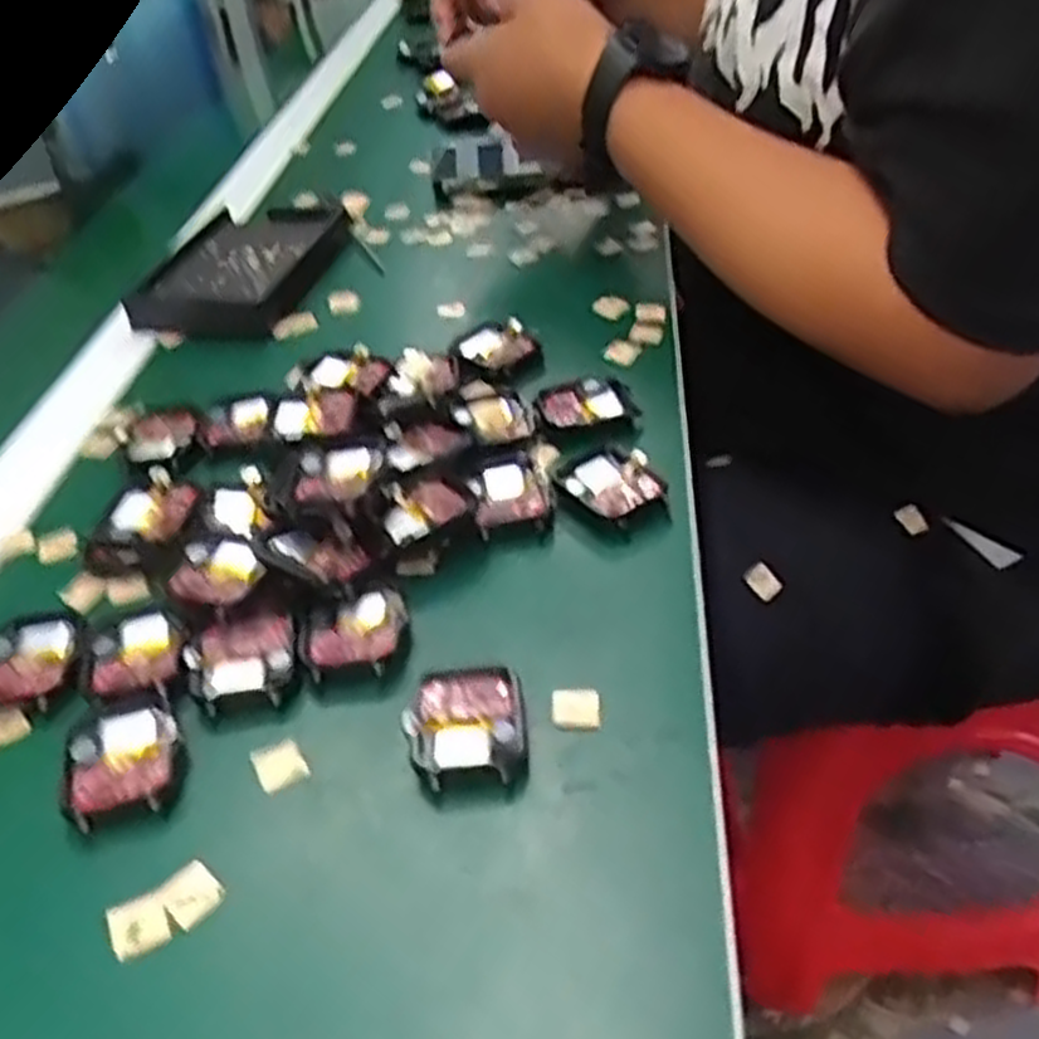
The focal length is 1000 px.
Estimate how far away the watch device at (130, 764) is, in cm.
33.2
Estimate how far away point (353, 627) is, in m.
0.364
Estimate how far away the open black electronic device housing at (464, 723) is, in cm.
33.1
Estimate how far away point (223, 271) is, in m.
0.617
